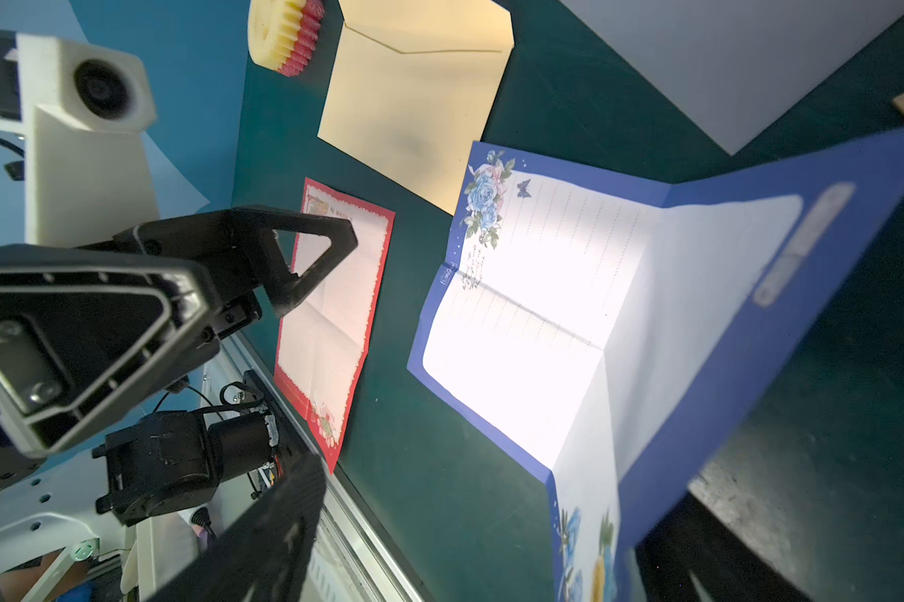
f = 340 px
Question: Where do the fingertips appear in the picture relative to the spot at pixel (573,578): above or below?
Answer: above

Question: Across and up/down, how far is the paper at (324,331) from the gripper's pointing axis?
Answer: left by 14.6 cm, down by 11.6 cm

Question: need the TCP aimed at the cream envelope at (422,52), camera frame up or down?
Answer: up

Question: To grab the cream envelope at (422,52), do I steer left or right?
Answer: left

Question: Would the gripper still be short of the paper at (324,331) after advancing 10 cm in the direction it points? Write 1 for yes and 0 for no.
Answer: 1

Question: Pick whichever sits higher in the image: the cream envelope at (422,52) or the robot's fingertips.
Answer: the cream envelope at (422,52)

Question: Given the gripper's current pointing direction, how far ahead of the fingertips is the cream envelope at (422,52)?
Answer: approximately 25.1 cm

